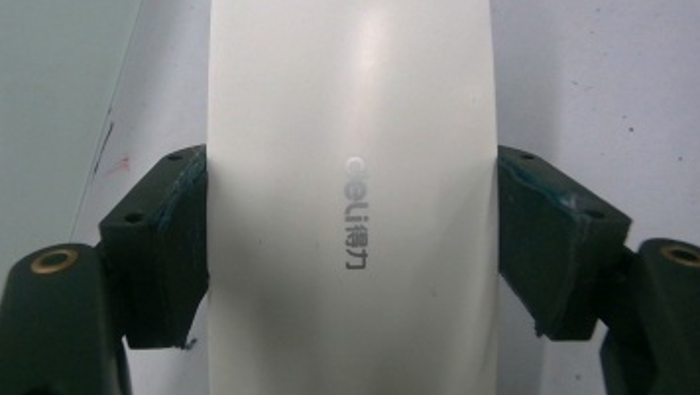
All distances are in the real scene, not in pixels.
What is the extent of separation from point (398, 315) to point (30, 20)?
157 millimetres

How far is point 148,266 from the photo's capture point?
72mm

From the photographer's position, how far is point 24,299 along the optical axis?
60 mm

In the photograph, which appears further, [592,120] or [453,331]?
[592,120]

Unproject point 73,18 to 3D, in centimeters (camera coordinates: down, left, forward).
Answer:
(-6.7, 10.4, 15.4)

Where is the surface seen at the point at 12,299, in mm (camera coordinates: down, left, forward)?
(15, 50, 60)

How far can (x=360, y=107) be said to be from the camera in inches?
3.83

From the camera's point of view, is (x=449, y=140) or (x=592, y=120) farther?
(x=592, y=120)

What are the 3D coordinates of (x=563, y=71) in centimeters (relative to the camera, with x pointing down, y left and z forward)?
(-3.7, -6.3, 13.1)

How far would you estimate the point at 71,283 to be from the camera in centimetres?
6.3

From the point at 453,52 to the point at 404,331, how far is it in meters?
0.064

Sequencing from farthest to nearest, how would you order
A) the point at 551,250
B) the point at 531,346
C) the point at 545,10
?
the point at 545,10 → the point at 531,346 → the point at 551,250

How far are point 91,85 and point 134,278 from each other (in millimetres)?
123

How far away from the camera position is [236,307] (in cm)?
9.6

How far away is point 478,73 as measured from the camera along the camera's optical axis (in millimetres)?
100

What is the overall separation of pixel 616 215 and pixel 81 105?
0.570ft

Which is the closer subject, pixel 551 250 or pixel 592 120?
pixel 551 250

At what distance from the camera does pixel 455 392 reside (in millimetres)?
96

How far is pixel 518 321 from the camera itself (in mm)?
117

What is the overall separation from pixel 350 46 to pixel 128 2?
127mm

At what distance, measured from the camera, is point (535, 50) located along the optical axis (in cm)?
13.4

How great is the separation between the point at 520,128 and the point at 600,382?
0.071 m

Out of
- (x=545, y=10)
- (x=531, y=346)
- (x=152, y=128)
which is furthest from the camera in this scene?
(x=152, y=128)
